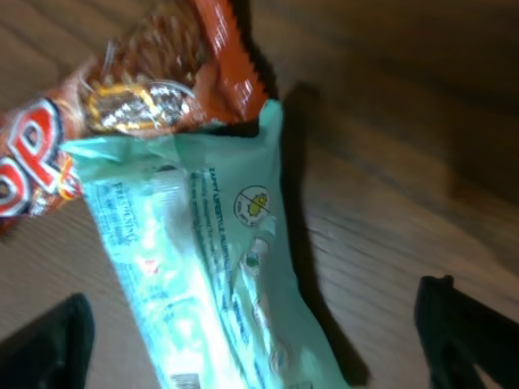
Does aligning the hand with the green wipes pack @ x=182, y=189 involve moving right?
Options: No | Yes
No
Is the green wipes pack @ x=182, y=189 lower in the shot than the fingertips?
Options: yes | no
no
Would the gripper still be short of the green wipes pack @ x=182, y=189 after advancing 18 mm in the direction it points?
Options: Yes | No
Yes
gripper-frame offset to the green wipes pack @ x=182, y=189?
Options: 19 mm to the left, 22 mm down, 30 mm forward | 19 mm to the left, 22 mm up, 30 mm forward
19 mm to the left, 22 mm up, 30 mm forward
